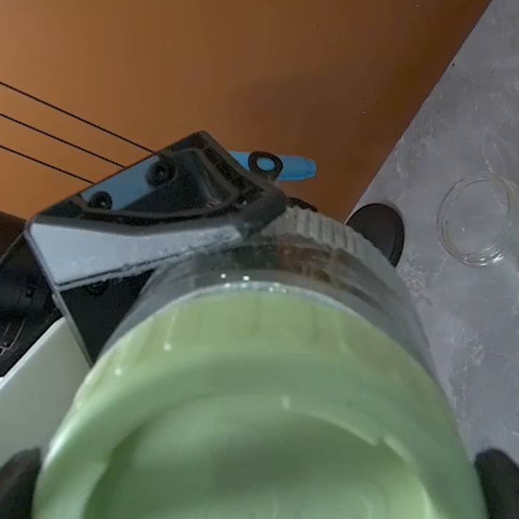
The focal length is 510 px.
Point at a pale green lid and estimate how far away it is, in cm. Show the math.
Pixel: (261, 503)
Edges: (43, 470), (473, 470)
Size in the image = 473 - 43 = 430 px
Real size: about 6.8 cm
Distance from the camera = focal length * real size / size in the image = 510 * 6.8 / 430 = 8.1 cm
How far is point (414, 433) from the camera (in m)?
0.076
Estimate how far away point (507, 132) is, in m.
0.593
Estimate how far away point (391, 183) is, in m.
0.728
